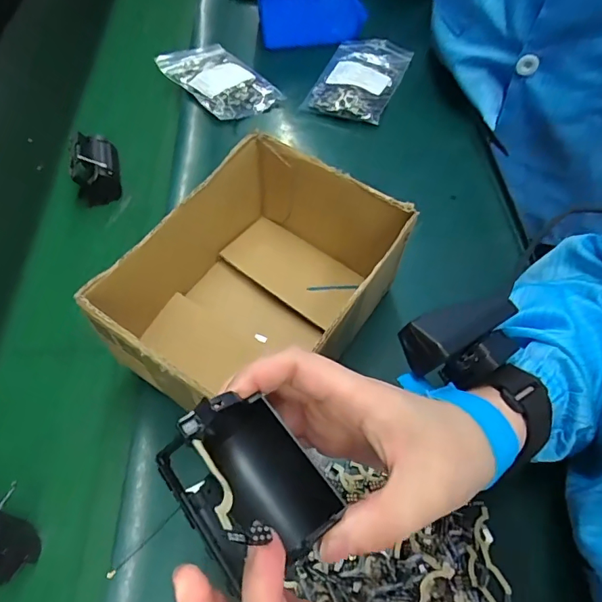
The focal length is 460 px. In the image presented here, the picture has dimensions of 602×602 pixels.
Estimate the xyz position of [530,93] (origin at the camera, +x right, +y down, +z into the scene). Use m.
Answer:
(0.242, -0.220, 0.501)

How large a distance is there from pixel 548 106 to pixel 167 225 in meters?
0.42

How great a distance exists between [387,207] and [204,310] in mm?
170

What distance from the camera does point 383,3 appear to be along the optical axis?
2.358 feet

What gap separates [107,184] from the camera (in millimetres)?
468

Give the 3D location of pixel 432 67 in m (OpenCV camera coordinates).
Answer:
(0.154, -0.275, 0.552)

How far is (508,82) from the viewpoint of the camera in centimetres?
50.6

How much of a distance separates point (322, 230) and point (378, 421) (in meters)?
0.23

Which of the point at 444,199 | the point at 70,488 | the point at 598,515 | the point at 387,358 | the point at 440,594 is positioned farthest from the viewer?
the point at 444,199

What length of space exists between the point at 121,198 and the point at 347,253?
0.865ft

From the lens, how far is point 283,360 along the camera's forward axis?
0.698ft

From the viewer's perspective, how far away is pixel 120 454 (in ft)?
1.16

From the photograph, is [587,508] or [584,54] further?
[584,54]

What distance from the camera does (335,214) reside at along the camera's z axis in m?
0.38

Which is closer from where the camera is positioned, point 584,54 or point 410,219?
point 410,219

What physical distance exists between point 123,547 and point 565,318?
1.055 ft

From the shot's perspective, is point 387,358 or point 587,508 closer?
point 587,508

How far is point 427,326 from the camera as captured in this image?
26.7 cm

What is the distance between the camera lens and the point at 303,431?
0.24 meters

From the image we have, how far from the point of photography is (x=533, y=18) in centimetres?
44.8

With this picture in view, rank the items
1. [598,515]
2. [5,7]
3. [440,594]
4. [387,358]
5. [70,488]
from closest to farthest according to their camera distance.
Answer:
[598,515] < [440,594] < [70,488] < [387,358] < [5,7]

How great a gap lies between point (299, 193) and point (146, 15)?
3.631ft

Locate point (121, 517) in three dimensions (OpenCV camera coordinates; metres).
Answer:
(-0.127, 0.152, 0.317)
